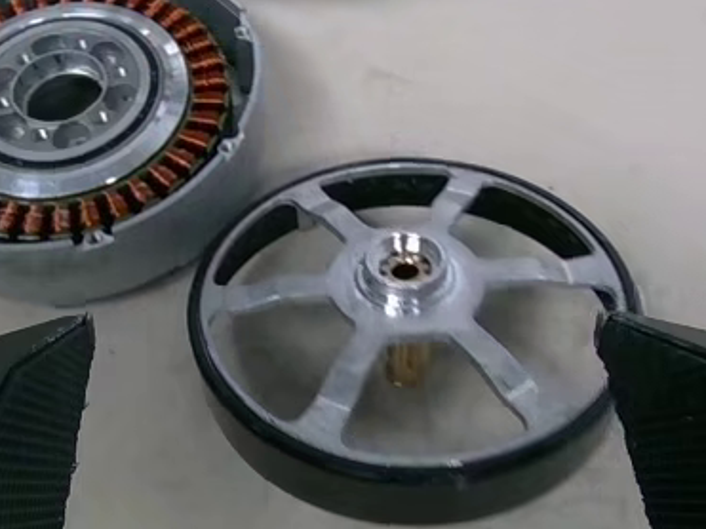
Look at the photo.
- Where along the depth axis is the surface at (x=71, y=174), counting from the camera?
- 6.2 inches
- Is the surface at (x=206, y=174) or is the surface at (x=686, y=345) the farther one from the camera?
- the surface at (x=206, y=174)
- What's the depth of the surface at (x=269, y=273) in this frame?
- 6.7 inches
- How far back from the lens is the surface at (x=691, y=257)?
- 7.0 inches
